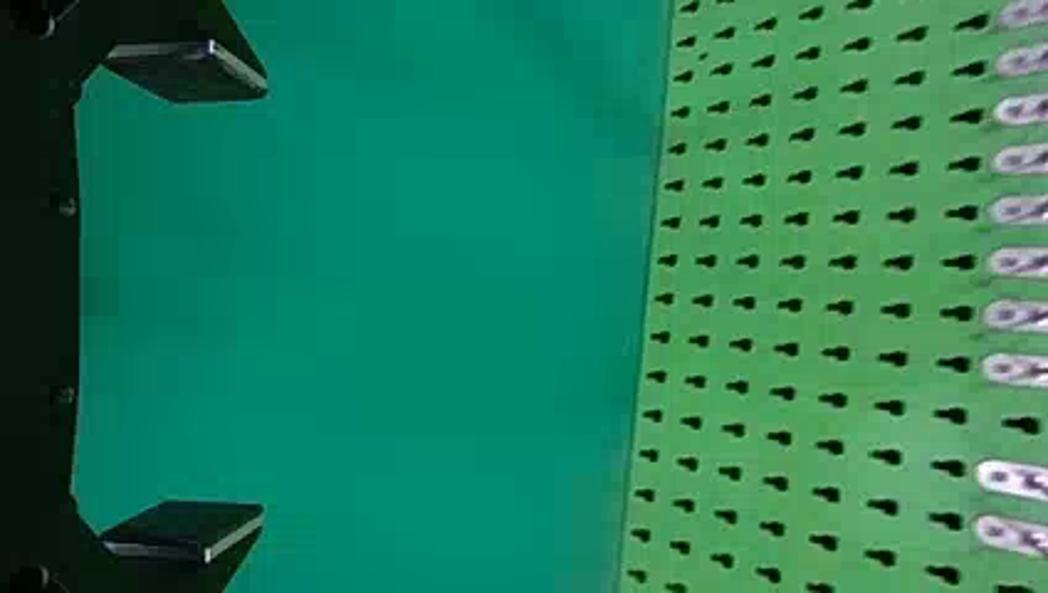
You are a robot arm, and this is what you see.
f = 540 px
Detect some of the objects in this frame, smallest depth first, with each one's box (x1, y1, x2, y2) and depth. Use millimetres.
silver metal strip: [974, 516, 1048, 558]; 484 mm
silver metal strip: [976, 460, 1048, 502]; 487 mm
green perforated board: [620, 0, 1048, 593]; 578 mm

